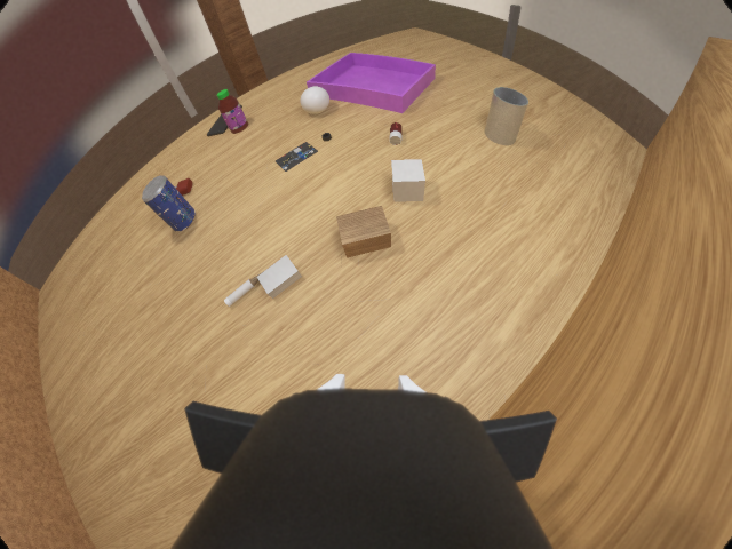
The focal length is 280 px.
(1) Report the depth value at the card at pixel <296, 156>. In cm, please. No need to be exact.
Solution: 56 cm
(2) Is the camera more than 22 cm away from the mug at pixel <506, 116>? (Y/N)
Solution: Y
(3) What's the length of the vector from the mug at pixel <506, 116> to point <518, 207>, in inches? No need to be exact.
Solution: 8 in
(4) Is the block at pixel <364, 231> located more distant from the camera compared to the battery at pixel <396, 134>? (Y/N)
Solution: N
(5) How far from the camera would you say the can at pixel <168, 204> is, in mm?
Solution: 443 mm
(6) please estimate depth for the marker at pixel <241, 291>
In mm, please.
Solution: 424 mm
